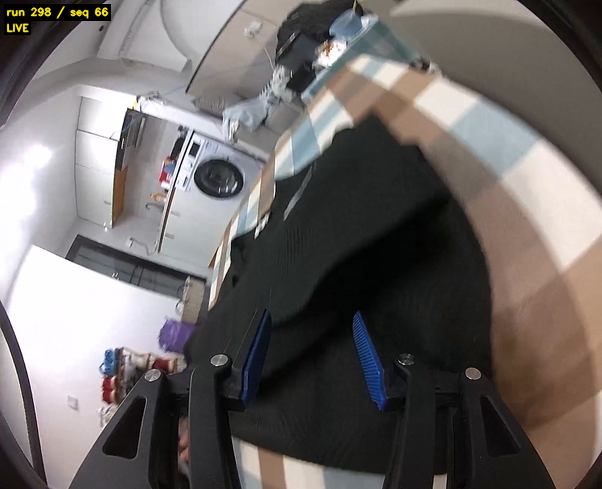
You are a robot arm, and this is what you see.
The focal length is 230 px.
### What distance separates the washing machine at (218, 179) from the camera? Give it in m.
about 2.36 metres

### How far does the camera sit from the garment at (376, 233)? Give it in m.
about 0.12 metres

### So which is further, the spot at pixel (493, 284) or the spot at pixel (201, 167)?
the spot at pixel (201, 167)

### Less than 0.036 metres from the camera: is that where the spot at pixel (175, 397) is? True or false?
false

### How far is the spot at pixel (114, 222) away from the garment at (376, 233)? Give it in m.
about 4.05 metres

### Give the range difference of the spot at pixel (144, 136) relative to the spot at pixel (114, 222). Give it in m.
about -0.49 metres

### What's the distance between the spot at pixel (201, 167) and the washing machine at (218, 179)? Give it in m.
about 0.29 metres

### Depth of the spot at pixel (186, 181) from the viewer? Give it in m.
about 2.24 metres

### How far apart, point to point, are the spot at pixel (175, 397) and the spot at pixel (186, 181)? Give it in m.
about 2.73 metres

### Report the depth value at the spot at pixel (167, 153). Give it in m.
about 2.43 metres

